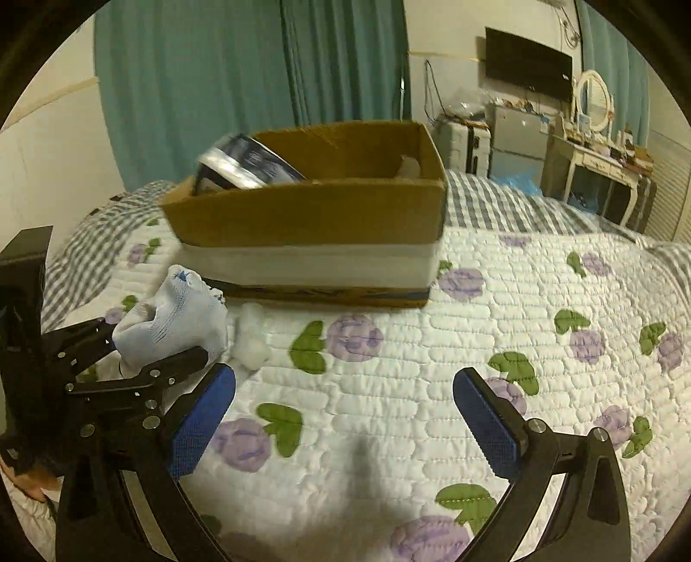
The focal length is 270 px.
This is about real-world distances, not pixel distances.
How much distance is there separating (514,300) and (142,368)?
11.65 inches

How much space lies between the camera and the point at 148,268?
276 mm

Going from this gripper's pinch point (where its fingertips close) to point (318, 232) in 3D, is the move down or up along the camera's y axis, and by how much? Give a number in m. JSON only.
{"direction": "up", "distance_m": 0.073}

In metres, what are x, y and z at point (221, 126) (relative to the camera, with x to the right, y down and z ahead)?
(-0.618, -0.823, 1.052)

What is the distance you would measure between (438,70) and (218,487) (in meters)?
2.138

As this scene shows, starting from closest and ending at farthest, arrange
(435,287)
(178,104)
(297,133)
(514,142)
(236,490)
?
1. (236,490)
2. (435,287)
3. (297,133)
4. (178,104)
5. (514,142)

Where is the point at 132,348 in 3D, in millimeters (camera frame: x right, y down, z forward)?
(-135, 37, 127)

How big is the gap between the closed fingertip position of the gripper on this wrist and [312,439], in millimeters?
65

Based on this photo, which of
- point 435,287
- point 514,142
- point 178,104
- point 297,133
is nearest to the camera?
point 435,287

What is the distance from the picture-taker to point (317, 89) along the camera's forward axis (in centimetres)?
157.3

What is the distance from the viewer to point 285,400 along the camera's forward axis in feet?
0.561

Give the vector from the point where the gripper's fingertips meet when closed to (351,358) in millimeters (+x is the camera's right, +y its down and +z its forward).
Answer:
(4, 12, 59)

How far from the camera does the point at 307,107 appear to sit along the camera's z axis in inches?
65.77

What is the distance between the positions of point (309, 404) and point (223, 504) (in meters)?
0.093

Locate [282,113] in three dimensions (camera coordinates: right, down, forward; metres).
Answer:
(-0.438, -1.250, 1.547)

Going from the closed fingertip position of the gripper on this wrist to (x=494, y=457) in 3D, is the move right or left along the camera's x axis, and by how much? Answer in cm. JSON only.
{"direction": "right", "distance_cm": 4.9}

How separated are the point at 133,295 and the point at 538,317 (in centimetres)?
44.1

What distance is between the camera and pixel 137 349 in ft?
0.425

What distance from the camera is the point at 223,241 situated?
0.181 m

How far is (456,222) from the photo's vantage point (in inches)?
11.48

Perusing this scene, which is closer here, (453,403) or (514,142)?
(453,403)

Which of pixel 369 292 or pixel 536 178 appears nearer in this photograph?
pixel 369 292

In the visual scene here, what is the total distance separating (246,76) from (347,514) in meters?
1.760

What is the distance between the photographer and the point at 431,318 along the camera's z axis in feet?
0.673

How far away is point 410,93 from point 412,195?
1933 millimetres

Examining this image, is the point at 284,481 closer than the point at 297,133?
Yes

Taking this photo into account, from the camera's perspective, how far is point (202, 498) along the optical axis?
11.3cm
